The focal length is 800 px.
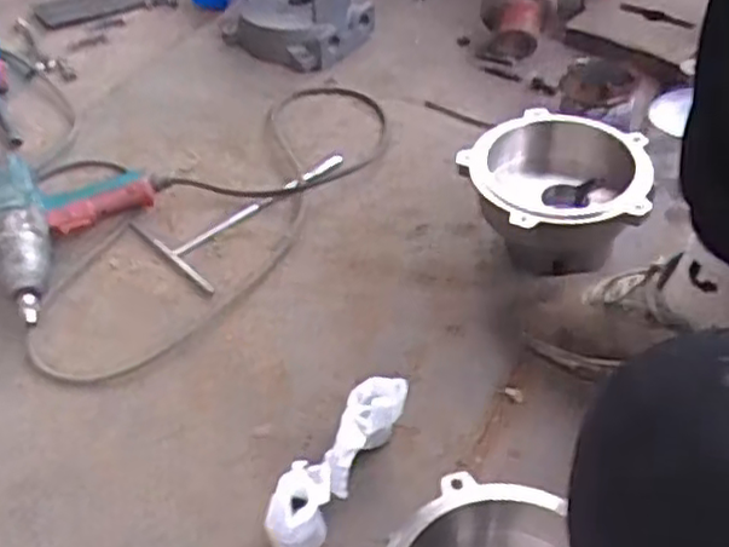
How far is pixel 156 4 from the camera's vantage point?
1.521 meters

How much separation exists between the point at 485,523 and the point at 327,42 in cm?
88.4

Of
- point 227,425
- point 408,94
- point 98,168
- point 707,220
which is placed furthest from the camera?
point 408,94

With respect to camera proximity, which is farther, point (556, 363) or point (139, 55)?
point (139, 55)

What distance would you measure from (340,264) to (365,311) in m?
0.081

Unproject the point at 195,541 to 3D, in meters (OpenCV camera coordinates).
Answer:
(-0.154, 0.244, 0.721)

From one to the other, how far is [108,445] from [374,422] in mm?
275

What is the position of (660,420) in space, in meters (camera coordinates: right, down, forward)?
(0.111, 0.055, 0.297)

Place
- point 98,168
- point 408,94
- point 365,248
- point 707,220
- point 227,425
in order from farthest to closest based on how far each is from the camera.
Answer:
point 408,94
point 98,168
point 365,248
point 227,425
point 707,220

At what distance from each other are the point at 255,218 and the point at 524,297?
36.7 cm

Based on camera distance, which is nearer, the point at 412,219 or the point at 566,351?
the point at 566,351

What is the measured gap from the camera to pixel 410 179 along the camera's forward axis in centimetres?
109.5

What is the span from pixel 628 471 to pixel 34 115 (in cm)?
116.0

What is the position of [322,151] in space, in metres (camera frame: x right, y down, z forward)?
(-0.061, -0.175, 1.158)

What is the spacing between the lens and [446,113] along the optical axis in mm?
1200

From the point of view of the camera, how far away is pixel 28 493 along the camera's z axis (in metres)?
0.777

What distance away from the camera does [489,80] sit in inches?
51.11

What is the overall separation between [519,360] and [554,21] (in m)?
0.701

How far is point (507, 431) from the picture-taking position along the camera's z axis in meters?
0.794

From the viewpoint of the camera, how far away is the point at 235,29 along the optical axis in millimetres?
1337

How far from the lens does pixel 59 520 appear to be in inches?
29.59

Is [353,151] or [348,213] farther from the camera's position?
[353,151]

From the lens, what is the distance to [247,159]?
115.5 cm
